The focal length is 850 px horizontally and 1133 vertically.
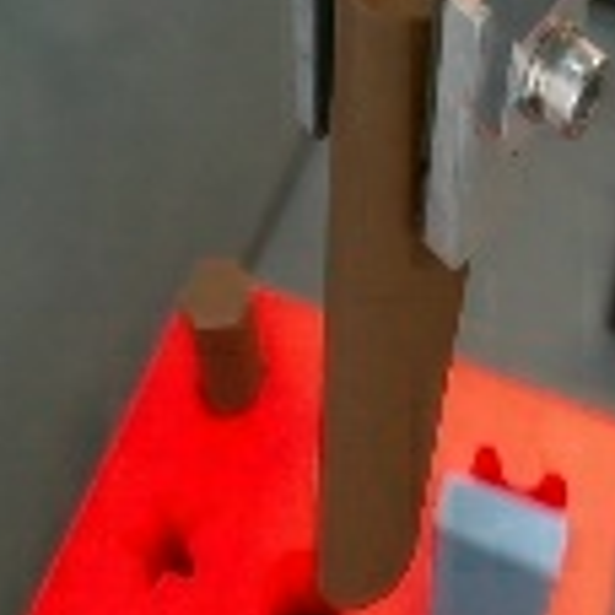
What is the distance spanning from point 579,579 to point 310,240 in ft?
0.782

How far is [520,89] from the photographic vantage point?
0.111m

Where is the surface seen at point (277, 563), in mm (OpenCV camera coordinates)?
(-12, 84, 369)

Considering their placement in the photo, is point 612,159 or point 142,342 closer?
point 142,342

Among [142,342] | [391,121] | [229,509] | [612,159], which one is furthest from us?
[612,159]

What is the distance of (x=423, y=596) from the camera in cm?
35.4

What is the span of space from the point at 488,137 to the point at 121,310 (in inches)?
14.07

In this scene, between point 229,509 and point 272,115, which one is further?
point 272,115

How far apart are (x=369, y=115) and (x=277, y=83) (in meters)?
0.426

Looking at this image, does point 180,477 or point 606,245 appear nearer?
point 180,477

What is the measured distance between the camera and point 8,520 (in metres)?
0.397

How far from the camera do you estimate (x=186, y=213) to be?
1.601 feet

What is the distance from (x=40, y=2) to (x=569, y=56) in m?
0.393

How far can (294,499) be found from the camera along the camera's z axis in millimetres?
381

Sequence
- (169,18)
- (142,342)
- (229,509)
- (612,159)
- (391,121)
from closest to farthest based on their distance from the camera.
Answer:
(391,121) → (229,509) → (142,342) → (169,18) → (612,159)

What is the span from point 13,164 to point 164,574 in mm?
168

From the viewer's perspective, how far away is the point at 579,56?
109mm

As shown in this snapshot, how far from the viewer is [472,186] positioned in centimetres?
12.1

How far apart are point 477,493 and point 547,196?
0.979 ft

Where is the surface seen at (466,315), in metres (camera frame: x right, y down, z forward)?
(0.093, 0.004, 0.488)

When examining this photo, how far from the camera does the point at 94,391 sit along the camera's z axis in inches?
17.15

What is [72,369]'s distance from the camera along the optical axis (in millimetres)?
429

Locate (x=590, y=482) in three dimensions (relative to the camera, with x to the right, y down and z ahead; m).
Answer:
(0.128, 0.059, 0.373)
